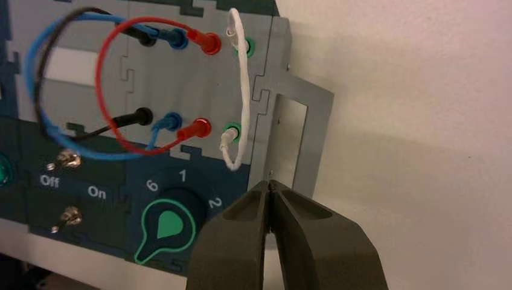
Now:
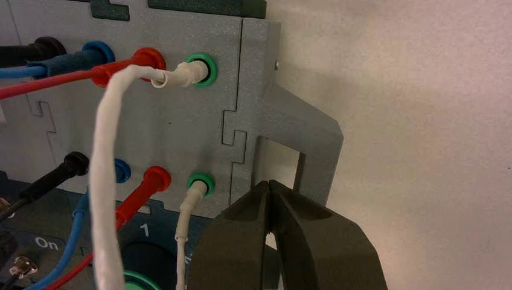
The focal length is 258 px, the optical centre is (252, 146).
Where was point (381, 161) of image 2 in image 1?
[362, 125]
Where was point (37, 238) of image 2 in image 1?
[90, 188]
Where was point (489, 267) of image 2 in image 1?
[450, 217]
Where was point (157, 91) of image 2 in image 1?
[213, 60]
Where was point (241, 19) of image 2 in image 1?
[272, 17]
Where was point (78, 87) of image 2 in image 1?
[159, 59]
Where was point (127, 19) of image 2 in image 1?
[201, 16]
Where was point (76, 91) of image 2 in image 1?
[157, 62]
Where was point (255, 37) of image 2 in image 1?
[279, 31]
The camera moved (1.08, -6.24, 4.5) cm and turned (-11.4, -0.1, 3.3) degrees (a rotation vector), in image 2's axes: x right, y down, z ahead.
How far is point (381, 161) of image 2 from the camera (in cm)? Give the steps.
In image 1: (362, 125)
Lens distortion: small
With the camera's turn undone = (362, 125) rotated by (11.4, 0.1, -3.3) degrees = (364, 65)
Parallax in y = 65 − 161 = -96 px
Pixels from centre = 65 − 146 = -81 px
Depth = (focal length × move down − pixels from centre × move ahead) ÷ parallax = (258 × (-6.24) − (-81) × 4.5) ÷ (-96) = (-1609.92 − (-364.5)) ÷ (-96) = -1245.42 ÷ (-96) = 13.0 cm
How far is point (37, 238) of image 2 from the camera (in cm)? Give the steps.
In image 1: (90, 188)
Lens distortion: small
With the camera's turn undone = (90, 188) rotated by (11.4, 0.1, -3.3) degrees = (94, 145)
Parallax in y = 145 − 238 = -93 px
Pixels from centre = 145 − 146 = -1 px
Depth = (focal length × move down − pixels from centre × move ahead) ÷ parallax = (258 × (-6.24) − (-1) × 4.5) ÷ (-93) = (-1609.92 − (-4.5)) ÷ (-93) = -1605.42 ÷ (-93) = 17.3 cm
